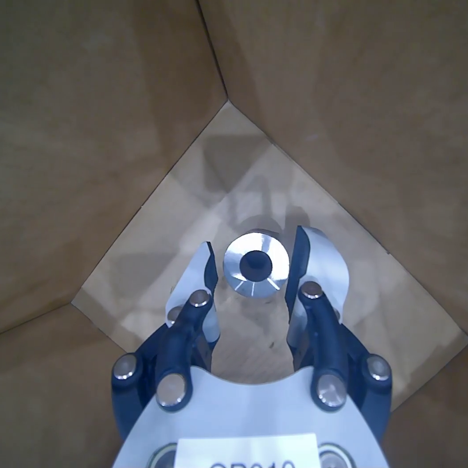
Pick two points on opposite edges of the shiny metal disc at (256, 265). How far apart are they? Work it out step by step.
Actual span ≈ 3.8 cm
Endpoints: (256, 232), (256, 297)
Span in the image = 297 - 232 = 65 px
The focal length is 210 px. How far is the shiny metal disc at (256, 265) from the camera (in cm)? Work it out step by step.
Depth = focal length × actual span / span in the image = 210 × 3.8 / 65 = 12.3 cm
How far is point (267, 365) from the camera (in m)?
0.183
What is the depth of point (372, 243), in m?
0.167
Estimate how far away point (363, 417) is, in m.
0.053
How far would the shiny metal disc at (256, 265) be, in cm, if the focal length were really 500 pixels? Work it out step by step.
Depth = focal length × actual span / span in the image = 500 × 3.8 / 65 = 29.2 cm
